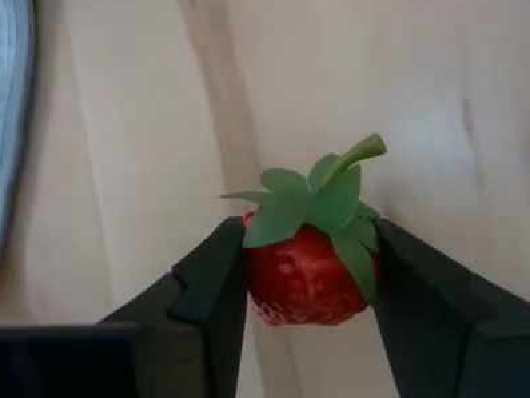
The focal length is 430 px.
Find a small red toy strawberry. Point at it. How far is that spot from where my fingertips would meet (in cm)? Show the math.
Where the fingertips would meet: pixel (307, 237), depth ≈ 11.0 cm
Small red toy strawberry: pixel (301, 277), depth ≈ 8.8 cm
Forward = object depth - fingertip depth = 8.8 - 11.0 = -2.2 cm
Right of the fingertips ≈ -0.3 cm
Down from the fingertips ≈ 0.4 cm
Distance = sqrt(forward^2 + right^2 + down^2) = sqrt((-2.2)^2 + (-0.3)^2 + 0.4^2) = 2.3 cm
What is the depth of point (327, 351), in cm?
14.5
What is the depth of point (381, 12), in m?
0.153
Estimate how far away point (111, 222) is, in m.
0.166
